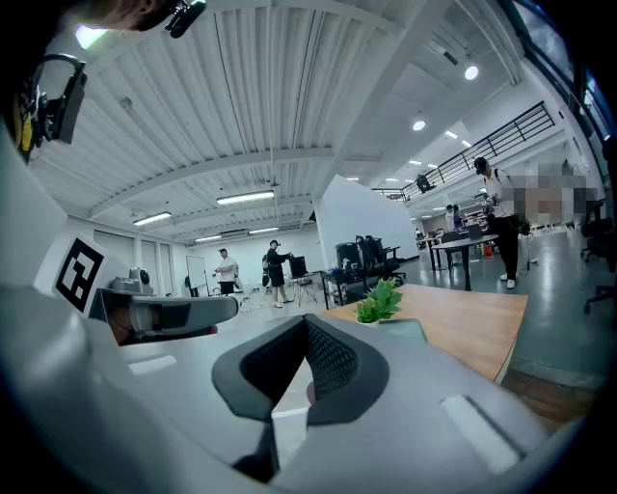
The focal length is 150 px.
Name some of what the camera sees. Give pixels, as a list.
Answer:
- flower (378, 301)

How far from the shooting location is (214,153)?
1.721m

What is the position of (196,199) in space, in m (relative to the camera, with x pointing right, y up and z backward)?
(-2.564, 1.015, -2.754)

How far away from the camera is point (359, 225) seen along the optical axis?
426.7 cm

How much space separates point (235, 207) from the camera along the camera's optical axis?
361.0cm

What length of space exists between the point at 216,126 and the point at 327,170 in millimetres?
1900

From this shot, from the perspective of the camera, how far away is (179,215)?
10.624ft

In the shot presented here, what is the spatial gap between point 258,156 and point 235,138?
0.434m

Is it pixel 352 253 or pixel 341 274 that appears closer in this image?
pixel 341 274

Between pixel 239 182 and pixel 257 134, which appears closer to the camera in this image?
pixel 257 134

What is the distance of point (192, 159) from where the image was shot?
1.648 metres

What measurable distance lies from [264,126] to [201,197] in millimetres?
2252

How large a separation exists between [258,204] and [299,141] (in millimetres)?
2211

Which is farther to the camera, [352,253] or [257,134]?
[352,253]

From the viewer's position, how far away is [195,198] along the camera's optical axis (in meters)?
2.707

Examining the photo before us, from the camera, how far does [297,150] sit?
6.719ft

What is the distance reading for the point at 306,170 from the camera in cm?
276.6

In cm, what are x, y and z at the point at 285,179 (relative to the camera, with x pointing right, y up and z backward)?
(-50.2, 138.9, -299.5)
